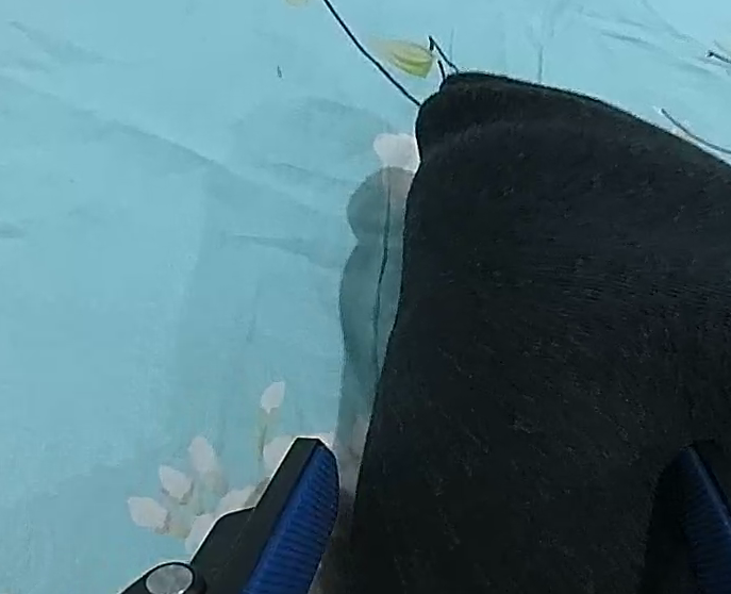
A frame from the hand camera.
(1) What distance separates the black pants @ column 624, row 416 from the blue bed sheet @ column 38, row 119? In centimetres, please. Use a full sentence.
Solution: The segment joining the black pants @ column 624, row 416 and the blue bed sheet @ column 38, row 119 has a length of 15.2 cm.
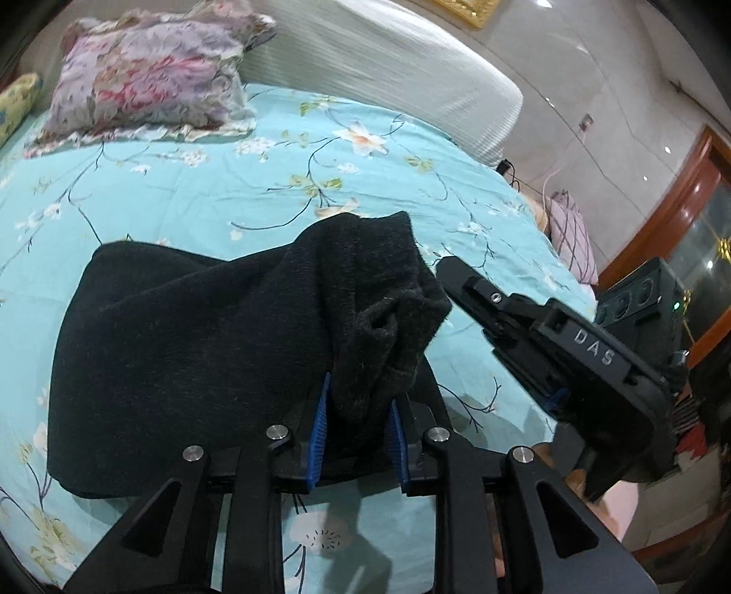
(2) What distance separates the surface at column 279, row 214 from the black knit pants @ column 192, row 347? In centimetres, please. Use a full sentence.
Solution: The segment joining the surface at column 279, row 214 and the black knit pants @ column 192, row 347 has a length of 20.8 cm.
